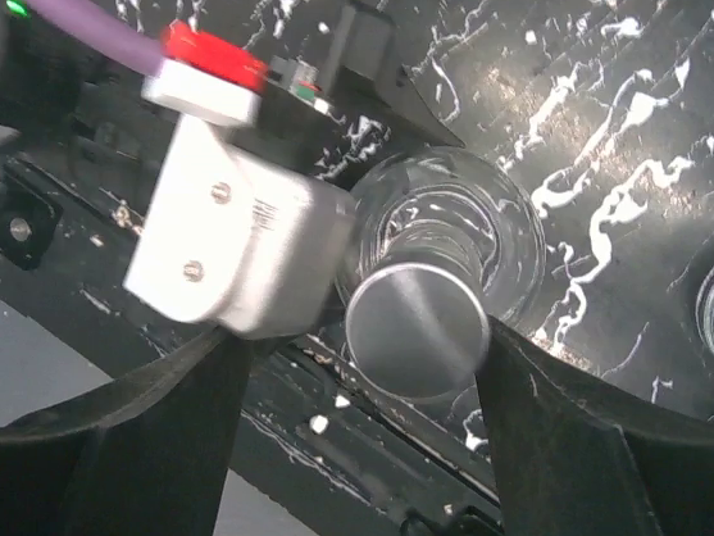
As for point (x=203, y=368) and point (x=431, y=439), the farther away is point (x=431, y=439).
The depth of point (x=613, y=116) is 305 mm.
The distance from the camera to point (x=190, y=87) is 97 mm.
Point (x=464, y=118) is at a depth of 328 mm.
The z-distance from the camera to point (x=212, y=132) is 117 mm.
From the viewpoint of this photo, point (x=89, y=439) is 64 mm away.
